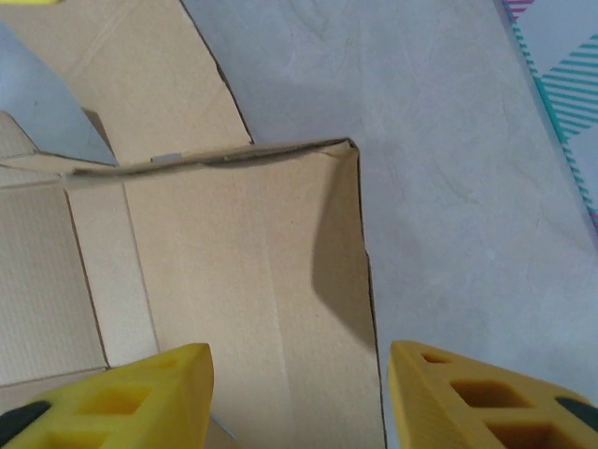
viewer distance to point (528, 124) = 16 inches
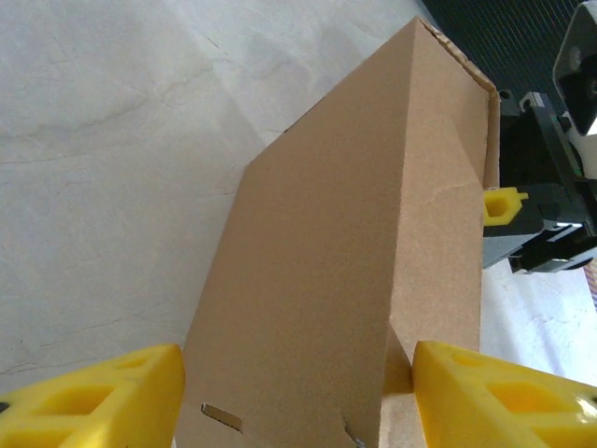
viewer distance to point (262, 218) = 7 inches
